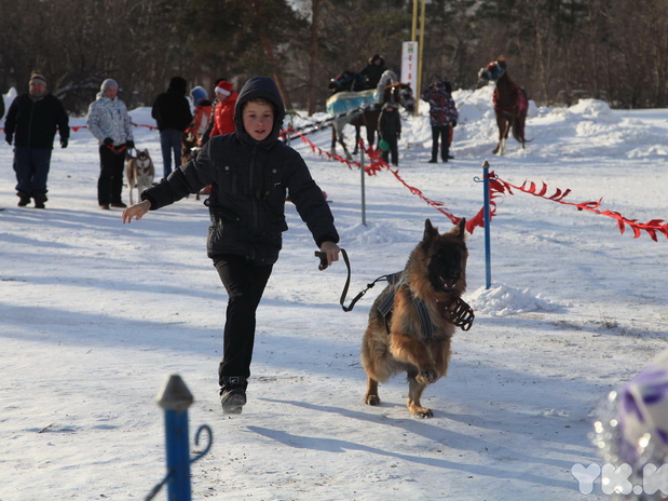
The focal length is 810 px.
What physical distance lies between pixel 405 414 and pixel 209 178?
1705 mm

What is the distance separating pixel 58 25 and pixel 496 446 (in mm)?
36594

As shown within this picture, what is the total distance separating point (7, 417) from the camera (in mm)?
4285

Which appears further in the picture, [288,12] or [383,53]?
[383,53]

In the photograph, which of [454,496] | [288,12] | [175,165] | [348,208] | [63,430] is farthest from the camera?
[288,12]

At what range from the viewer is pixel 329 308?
23.4 feet

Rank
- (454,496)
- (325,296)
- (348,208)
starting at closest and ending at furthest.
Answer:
(454,496)
(325,296)
(348,208)

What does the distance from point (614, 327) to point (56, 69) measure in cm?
3493

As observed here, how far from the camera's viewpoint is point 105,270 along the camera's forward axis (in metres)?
8.75

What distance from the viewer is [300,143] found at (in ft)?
82.5

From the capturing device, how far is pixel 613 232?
35.7 feet

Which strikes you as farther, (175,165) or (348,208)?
(175,165)

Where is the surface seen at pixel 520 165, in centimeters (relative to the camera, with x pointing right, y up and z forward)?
(424, 193, 1836)

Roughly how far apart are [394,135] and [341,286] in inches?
438

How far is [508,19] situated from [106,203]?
4076cm

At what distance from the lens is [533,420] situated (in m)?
4.35

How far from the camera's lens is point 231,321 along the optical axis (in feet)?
14.2

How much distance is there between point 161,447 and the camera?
3.85m

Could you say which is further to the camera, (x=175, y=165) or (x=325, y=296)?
(x=175, y=165)

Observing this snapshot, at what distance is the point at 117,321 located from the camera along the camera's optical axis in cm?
662

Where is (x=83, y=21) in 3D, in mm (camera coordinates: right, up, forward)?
(-11409, 10450, 36813)

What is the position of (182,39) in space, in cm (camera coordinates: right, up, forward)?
(-739, 1032, 3953)

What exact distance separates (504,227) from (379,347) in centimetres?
711
